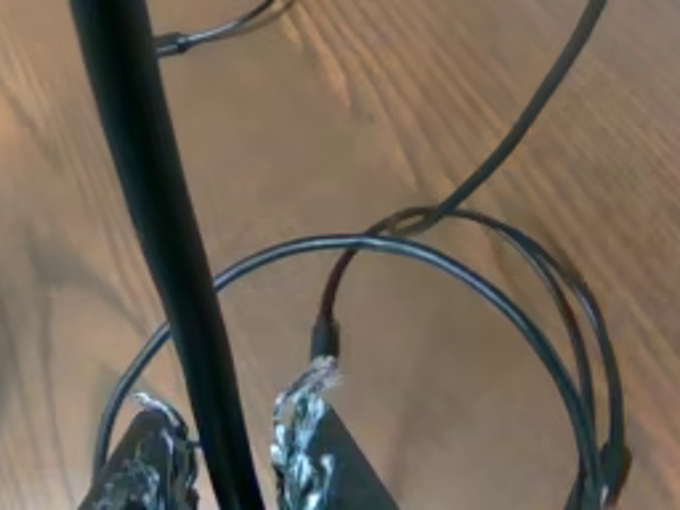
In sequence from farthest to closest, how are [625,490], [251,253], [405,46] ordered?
[405,46]
[251,253]
[625,490]

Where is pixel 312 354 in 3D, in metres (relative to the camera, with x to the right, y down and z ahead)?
(-0.017, 0.055, 0.495)

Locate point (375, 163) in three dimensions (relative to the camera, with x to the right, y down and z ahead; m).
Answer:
(0.021, -0.057, 0.538)

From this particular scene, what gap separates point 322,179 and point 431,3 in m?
0.147

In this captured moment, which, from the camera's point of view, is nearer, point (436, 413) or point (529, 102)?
point (436, 413)

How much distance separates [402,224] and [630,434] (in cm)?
16.2

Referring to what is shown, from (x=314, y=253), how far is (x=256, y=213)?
47 mm

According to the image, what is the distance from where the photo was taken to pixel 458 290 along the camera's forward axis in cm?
49.8

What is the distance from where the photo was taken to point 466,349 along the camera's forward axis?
1.589 ft

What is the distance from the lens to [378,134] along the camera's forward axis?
1.791ft

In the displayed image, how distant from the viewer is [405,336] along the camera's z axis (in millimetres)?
492

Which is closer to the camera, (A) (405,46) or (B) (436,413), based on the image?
(B) (436,413)

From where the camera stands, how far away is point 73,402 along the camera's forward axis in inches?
19.74

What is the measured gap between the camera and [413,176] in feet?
1.739

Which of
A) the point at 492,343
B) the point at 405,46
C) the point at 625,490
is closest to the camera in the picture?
the point at 625,490

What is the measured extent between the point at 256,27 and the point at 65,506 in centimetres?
33.5

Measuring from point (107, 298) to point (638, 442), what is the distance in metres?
0.303

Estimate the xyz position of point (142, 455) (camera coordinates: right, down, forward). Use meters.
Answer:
(-0.018, 0.018, 0.079)

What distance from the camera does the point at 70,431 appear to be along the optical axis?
0.495 metres

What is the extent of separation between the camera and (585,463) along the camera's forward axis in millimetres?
452

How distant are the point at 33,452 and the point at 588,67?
40.5 centimetres

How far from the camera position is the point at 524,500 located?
451mm

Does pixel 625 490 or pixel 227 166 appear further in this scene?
pixel 227 166
